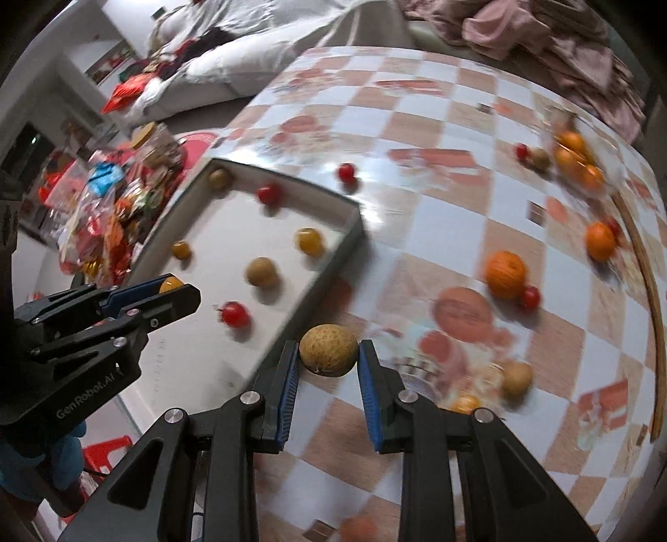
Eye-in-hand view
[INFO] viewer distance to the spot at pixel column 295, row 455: 0.17 m.
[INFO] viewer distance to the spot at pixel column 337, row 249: 0.18 m.
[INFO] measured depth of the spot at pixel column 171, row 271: 0.26 m.
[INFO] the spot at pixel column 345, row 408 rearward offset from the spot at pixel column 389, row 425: 0.11 m.
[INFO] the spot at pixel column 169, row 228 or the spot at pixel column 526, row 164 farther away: The spot at pixel column 169, row 228.
